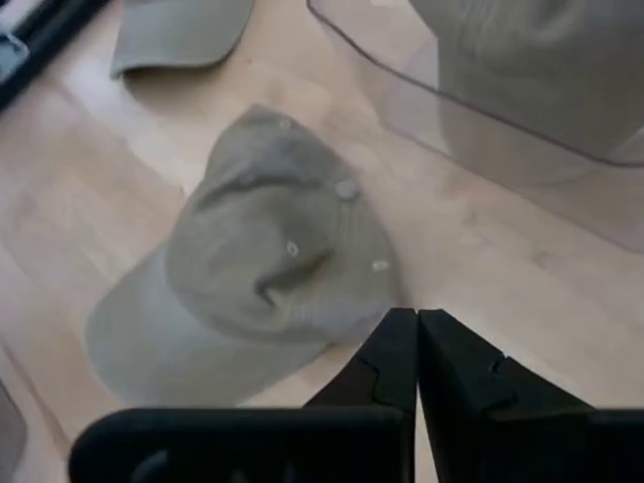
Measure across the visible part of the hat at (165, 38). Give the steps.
Real size ≈ 11.0 cm
Edges: (118, 38), (239, 38)
Size in pixels = 239 − 118 = 121 px
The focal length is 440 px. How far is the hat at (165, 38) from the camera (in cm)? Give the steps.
Distance = focal length × real size / size in pixels = 440 × 11.0 / 121 = 40.0 cm
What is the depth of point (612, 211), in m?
0.266
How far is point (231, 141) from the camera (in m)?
0.301
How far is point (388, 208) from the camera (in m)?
0.311
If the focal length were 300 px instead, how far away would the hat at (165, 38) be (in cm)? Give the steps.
Distance = focal length × real size / size in pixels = 300 × 11.0 / 121 = 27.3 cm
